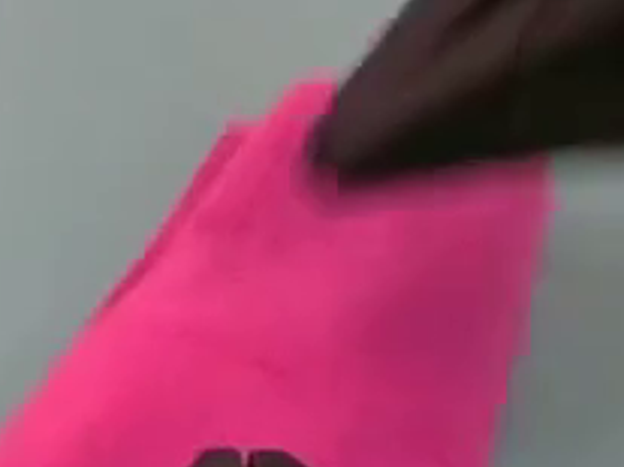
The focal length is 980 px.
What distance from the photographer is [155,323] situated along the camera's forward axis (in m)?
0.213

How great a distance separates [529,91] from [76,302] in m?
0.118

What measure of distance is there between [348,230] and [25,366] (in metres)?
0.086

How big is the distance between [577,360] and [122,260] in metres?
0.112

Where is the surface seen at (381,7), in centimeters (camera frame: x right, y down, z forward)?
(2.3, -8.0, 36.9)

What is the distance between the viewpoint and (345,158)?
0.162m

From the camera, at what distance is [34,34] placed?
32.7 centimetres

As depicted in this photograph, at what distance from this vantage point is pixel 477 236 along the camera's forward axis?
0.845 ft

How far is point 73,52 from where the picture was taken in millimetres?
321

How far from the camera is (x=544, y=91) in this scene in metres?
0.162

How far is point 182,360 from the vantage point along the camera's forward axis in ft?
0.677

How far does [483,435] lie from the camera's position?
0.705 feet

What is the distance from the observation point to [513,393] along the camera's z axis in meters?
0.230

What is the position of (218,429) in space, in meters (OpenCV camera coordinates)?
(-0.019, 0.040, 0.194)

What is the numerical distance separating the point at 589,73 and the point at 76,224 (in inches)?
5.42

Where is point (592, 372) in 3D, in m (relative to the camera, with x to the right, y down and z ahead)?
(0.064, 0.033, 0.238)

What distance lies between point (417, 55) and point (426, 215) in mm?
102

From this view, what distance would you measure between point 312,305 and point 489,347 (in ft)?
0.139
